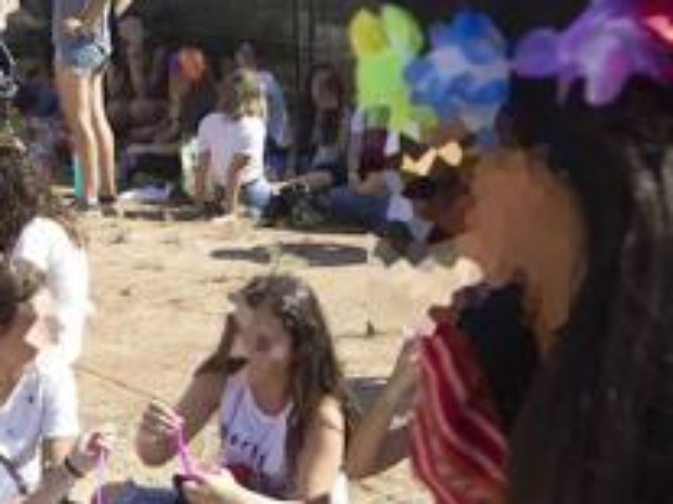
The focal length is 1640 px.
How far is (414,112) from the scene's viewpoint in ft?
3.59

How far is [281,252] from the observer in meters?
9.62

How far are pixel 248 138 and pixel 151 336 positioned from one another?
3.12 metres

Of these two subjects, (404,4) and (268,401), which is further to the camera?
(268,401)

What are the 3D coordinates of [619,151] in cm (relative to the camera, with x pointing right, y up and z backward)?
(16, 6, -93)

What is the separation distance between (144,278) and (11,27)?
288 inches

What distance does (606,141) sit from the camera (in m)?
0.94

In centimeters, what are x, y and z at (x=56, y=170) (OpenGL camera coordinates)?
(-208, 60, -1219)

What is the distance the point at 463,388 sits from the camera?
53.8 inches

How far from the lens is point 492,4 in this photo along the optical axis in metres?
1.00

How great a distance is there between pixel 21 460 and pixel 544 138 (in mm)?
3971

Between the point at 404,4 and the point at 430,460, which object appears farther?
the point at 430,460

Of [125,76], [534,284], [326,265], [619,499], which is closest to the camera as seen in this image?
[619,499]

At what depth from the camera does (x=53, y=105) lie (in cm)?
1346

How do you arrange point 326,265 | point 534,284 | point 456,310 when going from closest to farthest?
point 534,284
point 456,310
point 326,265

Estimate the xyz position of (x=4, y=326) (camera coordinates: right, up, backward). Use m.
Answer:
(-0.95, -0.21, -4.66)

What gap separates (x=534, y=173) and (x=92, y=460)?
135 inches

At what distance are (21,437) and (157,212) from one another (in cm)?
600

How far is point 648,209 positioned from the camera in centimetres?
89

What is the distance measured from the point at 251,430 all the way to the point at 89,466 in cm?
55

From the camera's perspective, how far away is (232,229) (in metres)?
10.2

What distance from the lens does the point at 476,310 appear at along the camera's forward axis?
137 cm
